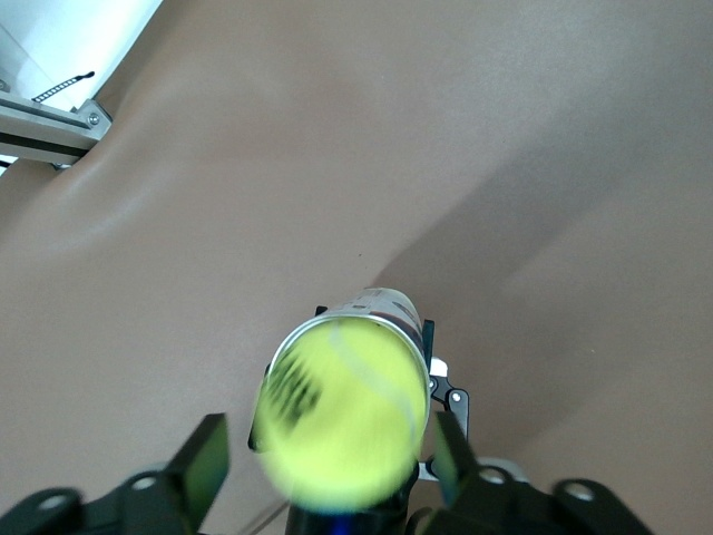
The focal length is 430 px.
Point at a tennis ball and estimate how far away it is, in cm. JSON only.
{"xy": [342, 409], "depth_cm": 15.4}
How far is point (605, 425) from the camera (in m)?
0.40
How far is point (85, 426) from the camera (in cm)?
46.8
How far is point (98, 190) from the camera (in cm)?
43.7
